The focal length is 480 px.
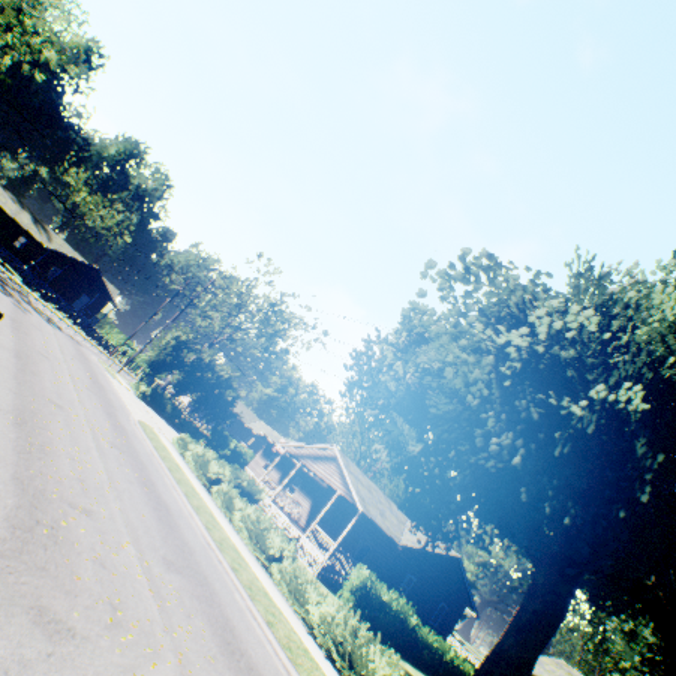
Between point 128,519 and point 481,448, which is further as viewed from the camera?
point 481,448

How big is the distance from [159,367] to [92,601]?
118ft

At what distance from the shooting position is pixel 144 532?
41.5 feet

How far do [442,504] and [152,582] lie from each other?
12.9 m

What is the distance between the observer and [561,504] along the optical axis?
40.3 feet

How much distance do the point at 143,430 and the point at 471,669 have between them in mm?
25633

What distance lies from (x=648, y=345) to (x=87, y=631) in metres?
15.8

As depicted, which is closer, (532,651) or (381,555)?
(532,651)

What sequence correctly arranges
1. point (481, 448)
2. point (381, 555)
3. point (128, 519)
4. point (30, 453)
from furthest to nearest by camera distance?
point (381, 555) > point (481, 448) > point (128, 519) > point (30, 453)

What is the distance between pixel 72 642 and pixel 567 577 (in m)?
16.8

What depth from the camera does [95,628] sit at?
733 cm

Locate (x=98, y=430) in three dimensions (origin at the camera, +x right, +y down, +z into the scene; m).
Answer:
(-9.03, 3.52, 18.63)

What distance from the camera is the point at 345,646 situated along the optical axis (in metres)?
14.9

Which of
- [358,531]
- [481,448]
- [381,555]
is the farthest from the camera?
[358,531]

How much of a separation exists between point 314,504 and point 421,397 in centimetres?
2071

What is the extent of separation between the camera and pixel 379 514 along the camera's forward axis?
3125cm

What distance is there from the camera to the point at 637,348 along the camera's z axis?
14.9 metres

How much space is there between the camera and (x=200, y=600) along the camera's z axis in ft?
37.7

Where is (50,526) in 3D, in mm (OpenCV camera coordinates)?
(-5224, 3442, 9051)

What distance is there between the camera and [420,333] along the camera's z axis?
75.1 ft

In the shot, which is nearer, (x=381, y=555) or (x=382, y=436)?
(x=382, y=436)

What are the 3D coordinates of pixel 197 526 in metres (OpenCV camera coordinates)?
(-4.96, 6.71, 17.45)

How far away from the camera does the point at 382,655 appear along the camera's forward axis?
572 inches
